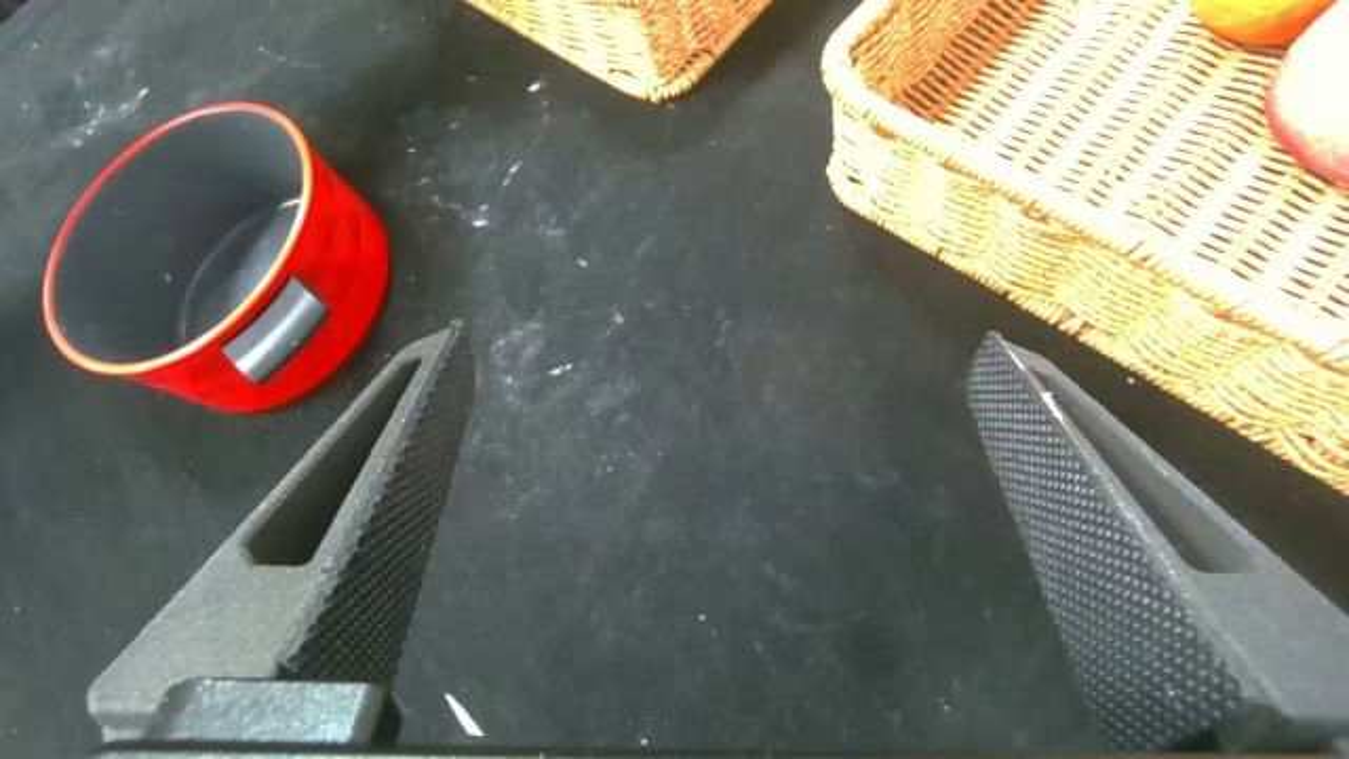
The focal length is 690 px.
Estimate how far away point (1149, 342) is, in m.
0.238
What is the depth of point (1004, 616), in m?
0.239
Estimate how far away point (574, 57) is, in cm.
38.1
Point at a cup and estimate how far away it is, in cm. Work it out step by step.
Pixel: (218, 281)
Endpoints: (109, 164), (313, 386)
Size in pixels = √((313 - 109)² + (386 - 164)²) = 301 px
Physical size ≈ 15.6 cm
Distance = focal length · physical size / size in pixels = 690 · 15.6 / 301 = 35.8 cm
